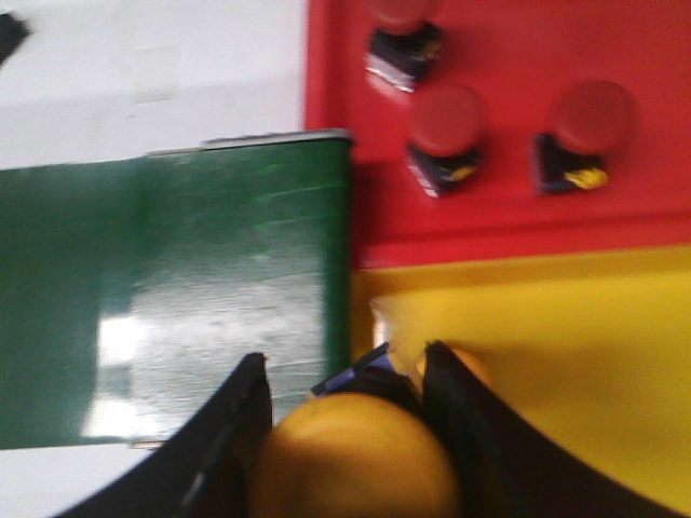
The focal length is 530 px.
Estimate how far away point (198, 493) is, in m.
0.066
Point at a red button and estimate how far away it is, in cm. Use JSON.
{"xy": [596, 110], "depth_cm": 24.9}
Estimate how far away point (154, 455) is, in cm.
7.6
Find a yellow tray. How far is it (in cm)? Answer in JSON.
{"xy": [581, 335], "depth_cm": 30.8}
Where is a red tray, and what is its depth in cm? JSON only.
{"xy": [519, 51], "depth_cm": 34.3}
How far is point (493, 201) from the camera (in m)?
0.324
